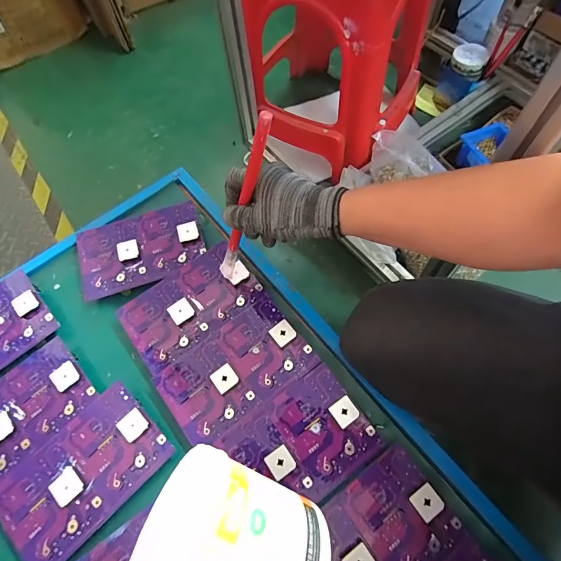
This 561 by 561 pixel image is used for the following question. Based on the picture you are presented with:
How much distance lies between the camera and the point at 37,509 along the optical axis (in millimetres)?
451

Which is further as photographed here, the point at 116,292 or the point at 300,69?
the point at 300,69

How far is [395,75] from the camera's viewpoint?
106.2cm

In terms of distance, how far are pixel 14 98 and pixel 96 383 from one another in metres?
1.156

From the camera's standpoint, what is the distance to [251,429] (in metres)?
0.473

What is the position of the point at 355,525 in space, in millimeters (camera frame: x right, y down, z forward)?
(86, 280, 422)

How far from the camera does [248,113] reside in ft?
2.760

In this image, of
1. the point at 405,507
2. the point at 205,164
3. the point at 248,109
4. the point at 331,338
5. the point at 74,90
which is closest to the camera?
the point at 405,507

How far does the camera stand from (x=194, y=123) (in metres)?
1.062

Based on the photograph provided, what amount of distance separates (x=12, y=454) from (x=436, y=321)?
56.0 centimetres

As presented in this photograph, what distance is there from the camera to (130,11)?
135.2 centimetres

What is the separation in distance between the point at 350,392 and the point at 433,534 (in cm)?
17.9

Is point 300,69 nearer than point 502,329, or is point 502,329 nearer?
point 502,329

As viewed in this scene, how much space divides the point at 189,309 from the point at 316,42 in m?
0.862

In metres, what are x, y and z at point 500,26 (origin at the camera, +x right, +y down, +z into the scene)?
(0.590, -0.680, 0.990)

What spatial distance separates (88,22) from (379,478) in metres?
1.648

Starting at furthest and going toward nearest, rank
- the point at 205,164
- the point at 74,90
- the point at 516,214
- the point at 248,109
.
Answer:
the point at 74,90, the point at 205,164, the point at 248,109, the point at 516,214

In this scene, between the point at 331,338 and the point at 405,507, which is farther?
the point at 331,338

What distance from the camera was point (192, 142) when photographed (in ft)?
3.394

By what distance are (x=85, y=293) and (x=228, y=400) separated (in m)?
0.286

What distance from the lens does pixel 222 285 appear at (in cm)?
56.6

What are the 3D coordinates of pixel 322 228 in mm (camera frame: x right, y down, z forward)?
(43, -53, 379)

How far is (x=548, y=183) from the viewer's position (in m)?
0.296
